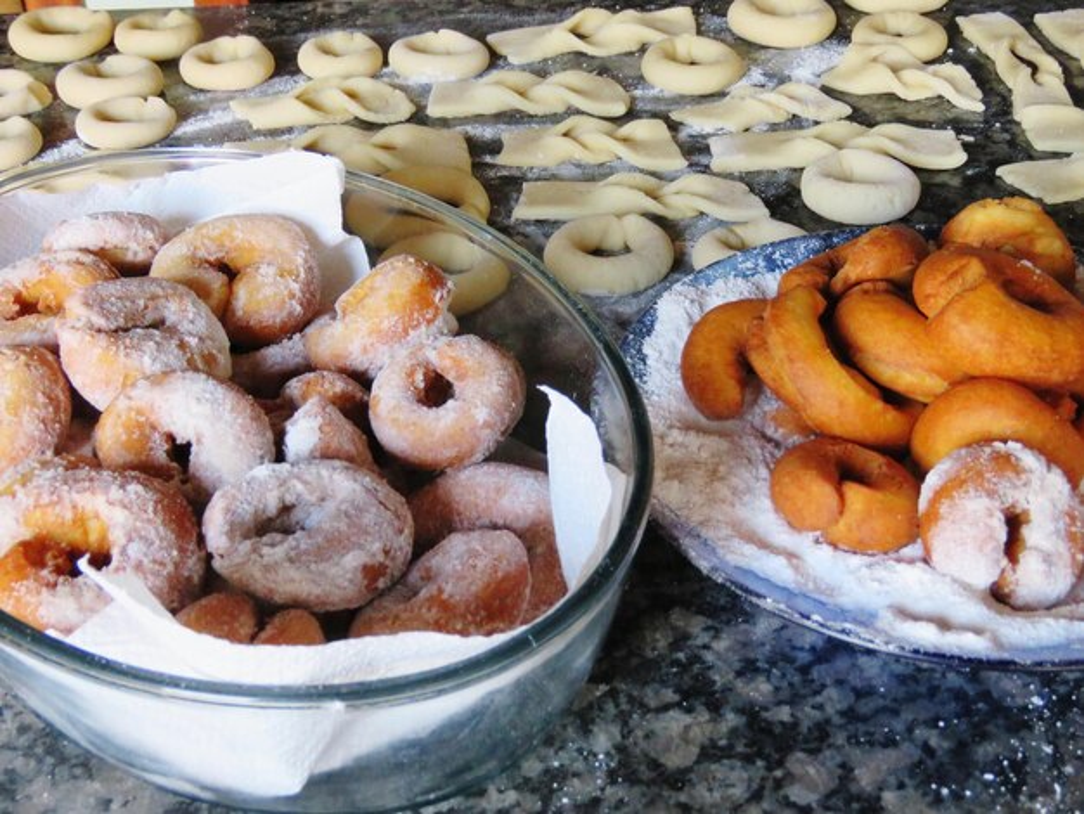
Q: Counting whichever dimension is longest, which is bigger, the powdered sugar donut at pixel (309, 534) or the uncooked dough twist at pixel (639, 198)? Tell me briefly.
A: Probably the uncooked dough twist.
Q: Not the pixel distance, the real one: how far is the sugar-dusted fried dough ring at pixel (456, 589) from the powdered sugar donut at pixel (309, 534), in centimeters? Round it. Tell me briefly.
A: My estimate is 5 cm.
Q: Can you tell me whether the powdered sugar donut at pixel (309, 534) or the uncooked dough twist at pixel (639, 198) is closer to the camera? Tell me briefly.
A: The powdered sugar donut is nearer.
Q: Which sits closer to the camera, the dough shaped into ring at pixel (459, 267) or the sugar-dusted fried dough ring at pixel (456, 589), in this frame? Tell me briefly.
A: Should be the sugar-dusted fried dough ring.
